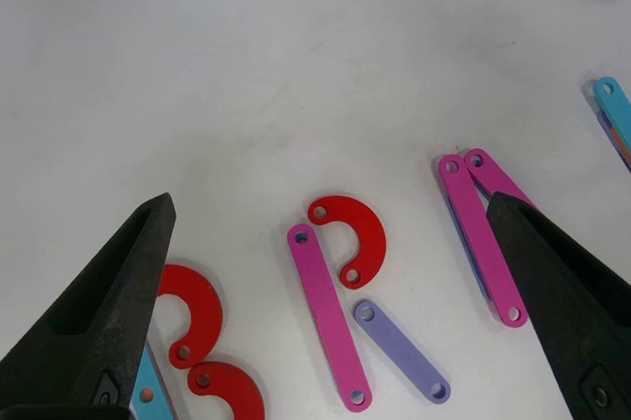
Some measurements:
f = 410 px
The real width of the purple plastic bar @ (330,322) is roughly 21 mm.
